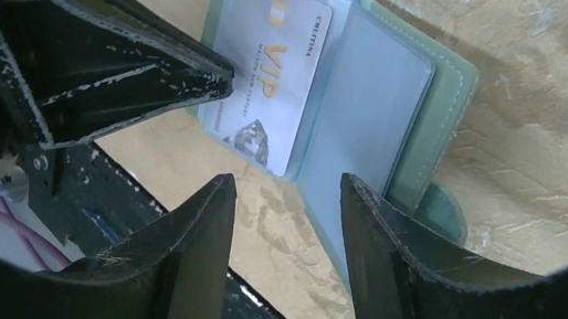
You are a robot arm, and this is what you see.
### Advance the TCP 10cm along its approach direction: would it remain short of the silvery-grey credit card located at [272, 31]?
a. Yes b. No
b

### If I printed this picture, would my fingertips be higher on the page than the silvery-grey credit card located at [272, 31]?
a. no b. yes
a

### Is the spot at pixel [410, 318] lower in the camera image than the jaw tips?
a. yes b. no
a

